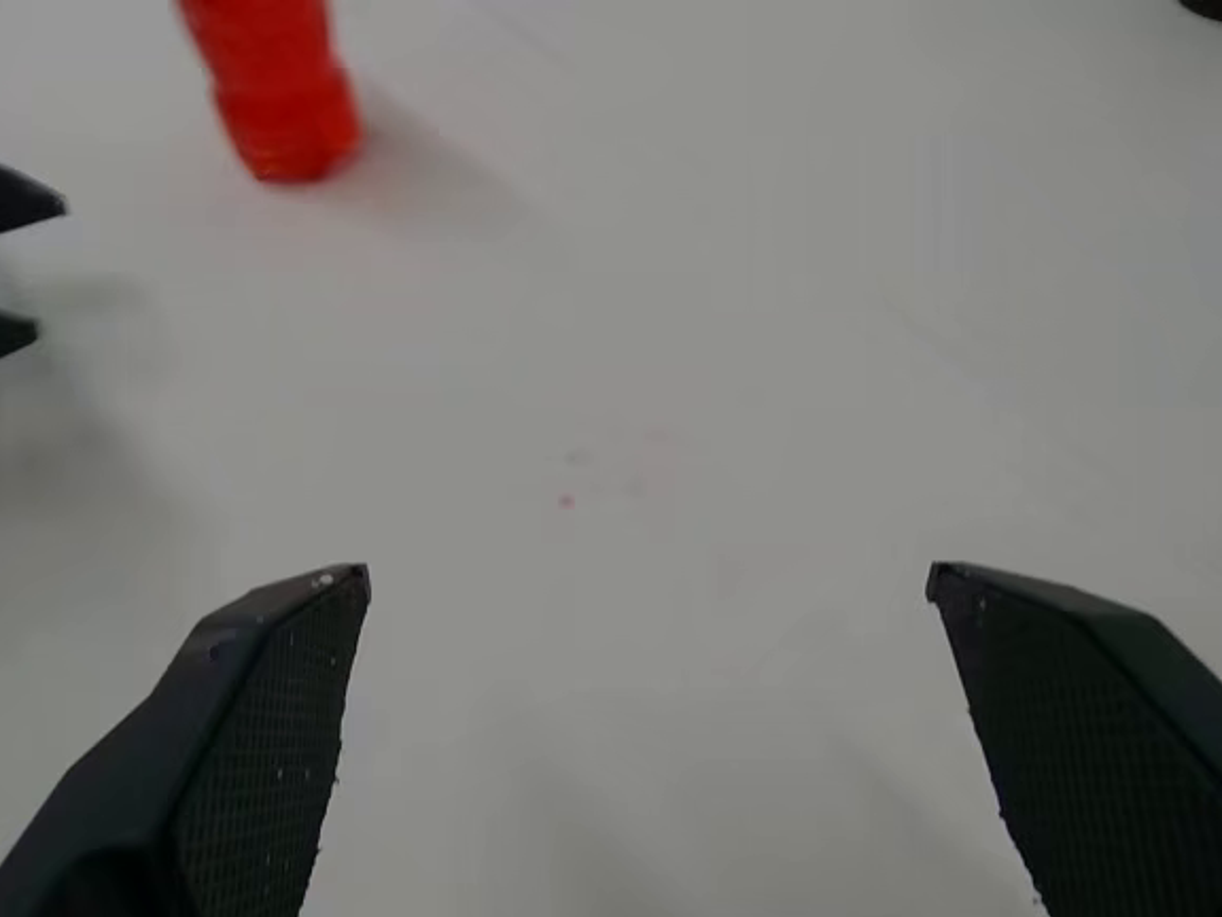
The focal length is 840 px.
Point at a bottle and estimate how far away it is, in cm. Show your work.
Position in the image: (281, 79)
Edges: (214, 99), (341, 64)
Span in the image = √((341 − 214)² + (99 − 64)²) = 132 px
Actual span ≈ 5.6 cm
Depth = focal length × actual span ÷ span in the image = 840 × 5.6 ÷ 132 = 35.6 cm
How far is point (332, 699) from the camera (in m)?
0.090
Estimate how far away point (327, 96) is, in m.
0.367
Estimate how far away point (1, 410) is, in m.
0.302
